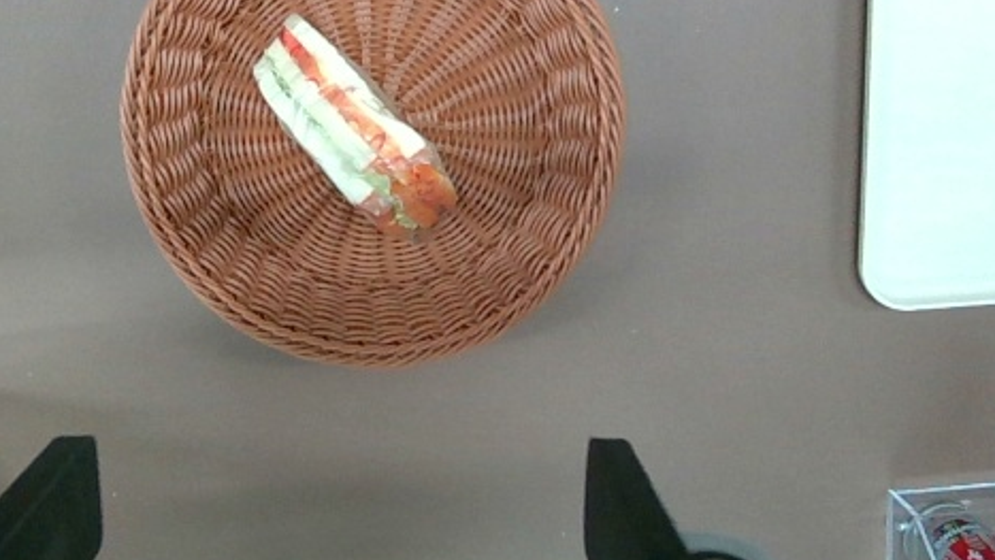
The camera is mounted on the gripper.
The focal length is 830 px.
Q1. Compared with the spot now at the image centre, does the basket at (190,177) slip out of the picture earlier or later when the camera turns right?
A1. Earlier

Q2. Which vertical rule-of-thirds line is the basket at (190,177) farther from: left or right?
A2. Right

